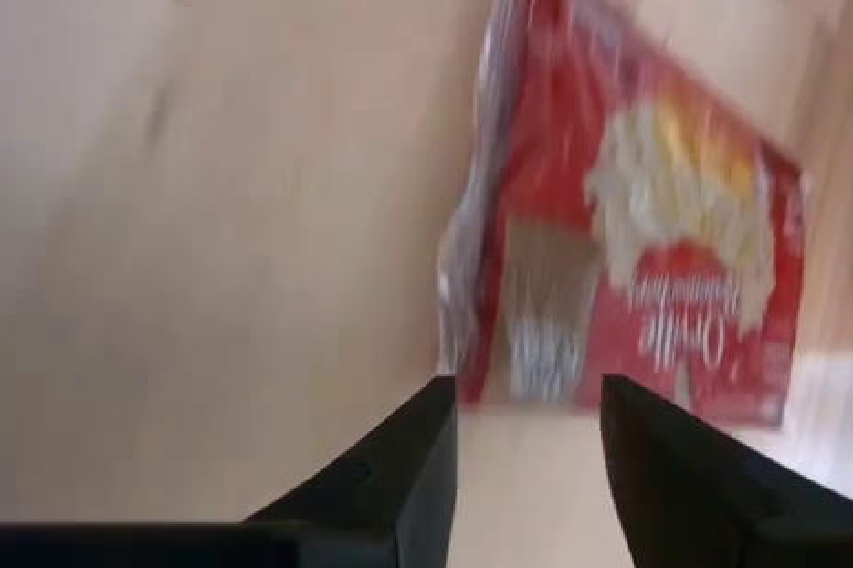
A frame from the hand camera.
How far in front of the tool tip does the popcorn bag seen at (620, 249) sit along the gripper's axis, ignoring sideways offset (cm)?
5.6
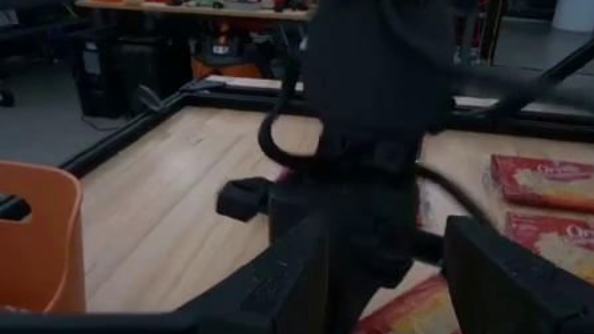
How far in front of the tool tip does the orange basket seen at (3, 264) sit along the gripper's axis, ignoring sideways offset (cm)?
15.3
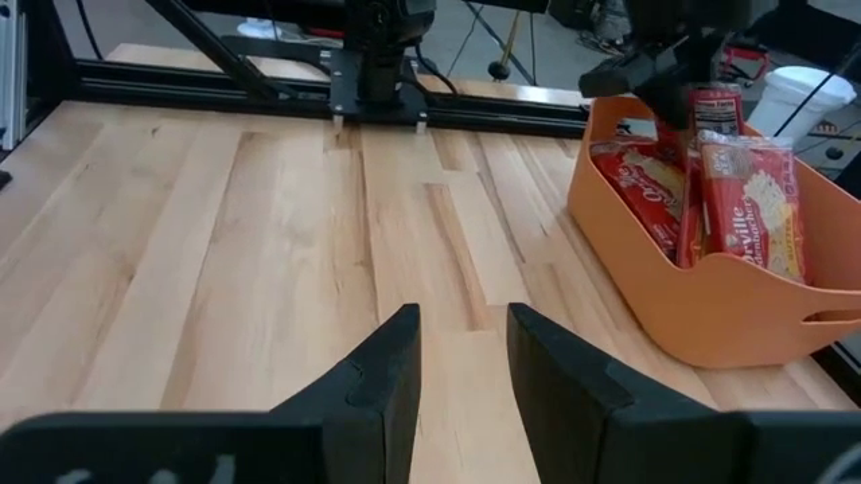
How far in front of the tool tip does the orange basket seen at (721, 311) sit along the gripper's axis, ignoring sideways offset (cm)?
16.9
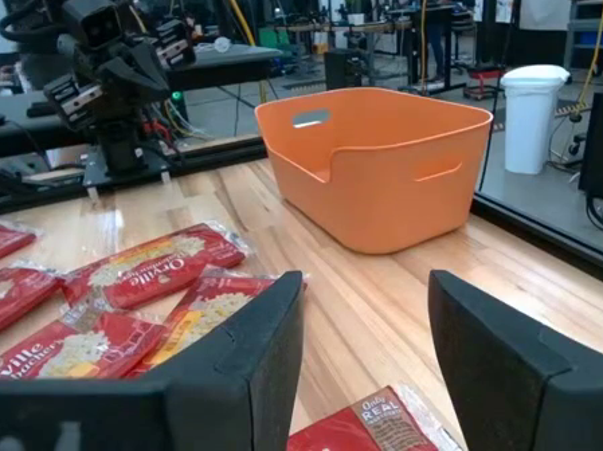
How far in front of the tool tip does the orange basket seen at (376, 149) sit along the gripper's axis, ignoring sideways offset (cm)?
27.7
